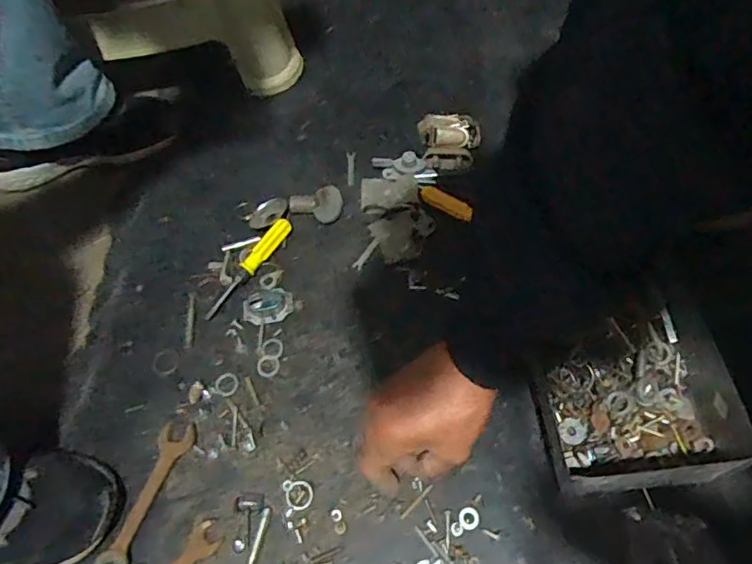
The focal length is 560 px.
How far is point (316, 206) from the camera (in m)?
0.62
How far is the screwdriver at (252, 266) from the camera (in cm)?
58.7
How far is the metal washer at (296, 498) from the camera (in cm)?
47.2
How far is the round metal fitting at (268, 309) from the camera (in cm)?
56.9
